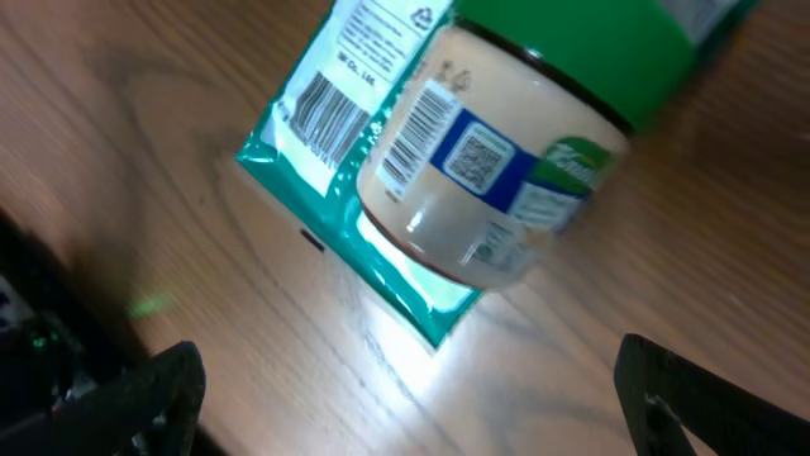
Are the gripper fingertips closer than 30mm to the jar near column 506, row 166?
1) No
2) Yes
1
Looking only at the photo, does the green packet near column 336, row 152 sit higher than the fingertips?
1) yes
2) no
1
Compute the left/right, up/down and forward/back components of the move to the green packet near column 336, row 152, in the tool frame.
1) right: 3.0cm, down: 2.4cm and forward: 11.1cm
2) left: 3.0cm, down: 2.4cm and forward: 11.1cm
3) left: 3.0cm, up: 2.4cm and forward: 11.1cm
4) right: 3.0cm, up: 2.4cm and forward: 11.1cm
3
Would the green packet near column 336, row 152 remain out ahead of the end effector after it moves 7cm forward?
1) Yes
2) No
1
